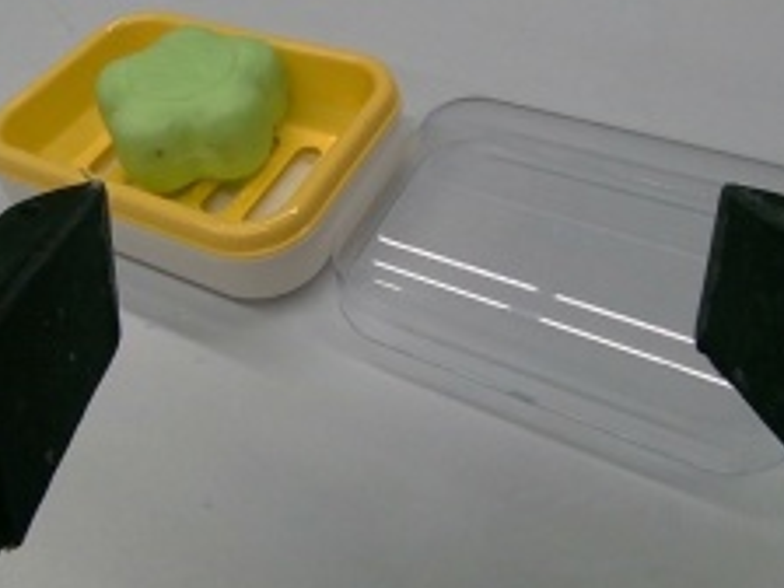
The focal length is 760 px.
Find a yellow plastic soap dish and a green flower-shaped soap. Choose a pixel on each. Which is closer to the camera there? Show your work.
Yellow plastic soap dish: pixel (236, 236), depth: about 21.4 cm
Green flower-shaped soap: pixel (190, 96), depth: about 24.5 cm
Comparison: 21.4 < 24.5
Closer to the camera: yellow plastic soap dish
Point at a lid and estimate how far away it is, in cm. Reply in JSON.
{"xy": [519, 264], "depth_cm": 23.9}
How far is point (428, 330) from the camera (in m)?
0.226
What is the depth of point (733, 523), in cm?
17.8
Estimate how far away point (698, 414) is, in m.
0.198
